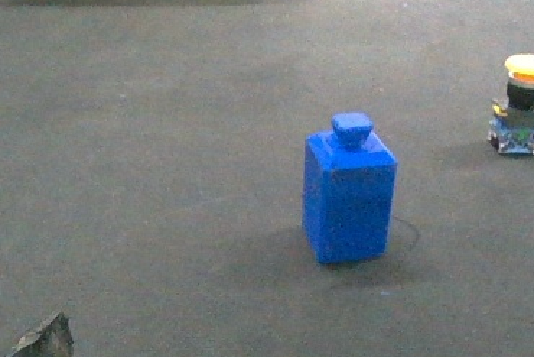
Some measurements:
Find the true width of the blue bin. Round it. around 6 centimeters
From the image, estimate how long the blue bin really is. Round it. around 9 centimeters
